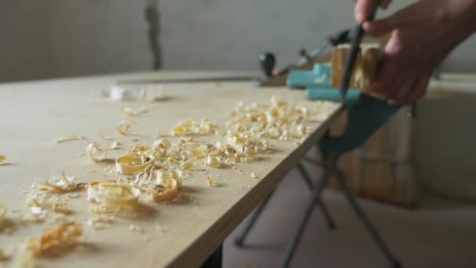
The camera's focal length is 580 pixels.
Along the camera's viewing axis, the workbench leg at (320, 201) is 1676 mm out.
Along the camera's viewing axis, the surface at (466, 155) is 1921 mm out.
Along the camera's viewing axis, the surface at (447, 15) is 976 mm out.
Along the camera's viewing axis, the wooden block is 1033 mm out.
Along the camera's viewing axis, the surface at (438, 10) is 972 mm out.
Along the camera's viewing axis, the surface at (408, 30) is 990 mm out.
